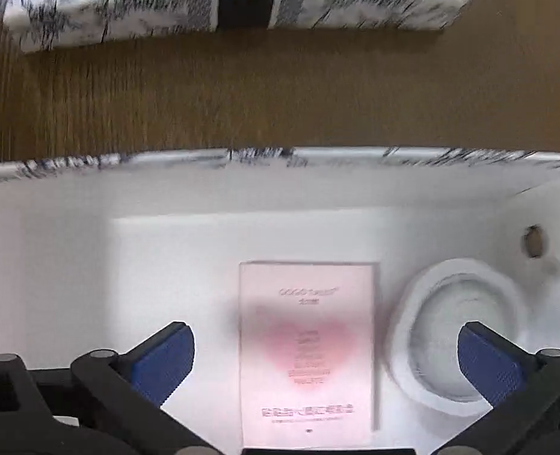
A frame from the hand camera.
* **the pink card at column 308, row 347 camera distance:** 22cm
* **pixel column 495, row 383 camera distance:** 10cm
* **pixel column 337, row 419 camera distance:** 22cm
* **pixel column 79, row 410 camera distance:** 8cm
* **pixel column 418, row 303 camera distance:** 21cm
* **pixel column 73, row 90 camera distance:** 23cm
